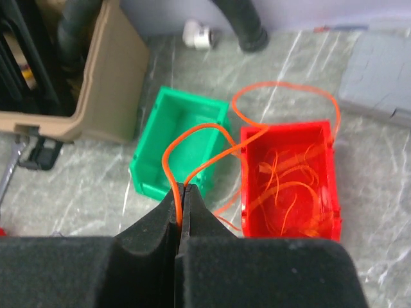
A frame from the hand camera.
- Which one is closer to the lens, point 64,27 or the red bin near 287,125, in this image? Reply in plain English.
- Measured from the camera, the closer of point 64,27 and the red bin near 287,125 is the red bin near 287,125.
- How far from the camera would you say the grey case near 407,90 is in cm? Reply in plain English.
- Along the camera's viewing axis, the grey case near 407,90 is 38.3 centimetres out.
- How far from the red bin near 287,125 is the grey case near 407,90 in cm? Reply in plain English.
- From the grey case near 407,90 to the red bin near 287,125 it is 16.8 centimetres.
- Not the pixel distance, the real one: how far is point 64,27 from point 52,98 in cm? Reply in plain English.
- distance from point 64,27 to point 52,98 is roughly 17.6 centimetres
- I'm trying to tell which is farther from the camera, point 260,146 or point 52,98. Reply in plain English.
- Of point 260,146 and point 52,98, the more remote from the camera is point 52,98.
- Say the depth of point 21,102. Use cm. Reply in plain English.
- Seen from the camera, point 21,102 lies at a depth of 55.9 centimetres.
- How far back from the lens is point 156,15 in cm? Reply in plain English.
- The camera is separated from point 156,15 by 52.4 centimetres.
